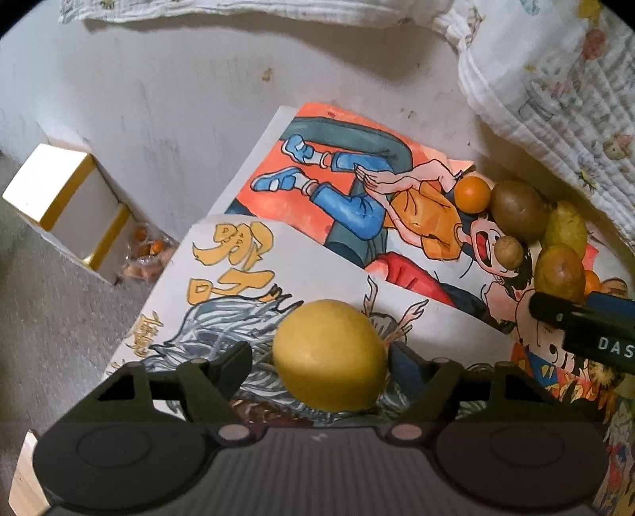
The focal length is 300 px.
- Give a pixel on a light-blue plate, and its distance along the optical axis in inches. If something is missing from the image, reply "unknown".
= unknown
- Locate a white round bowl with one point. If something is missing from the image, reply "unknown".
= unknown
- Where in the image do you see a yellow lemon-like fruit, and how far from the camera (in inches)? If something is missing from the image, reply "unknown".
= (330, 353), 5.1 in
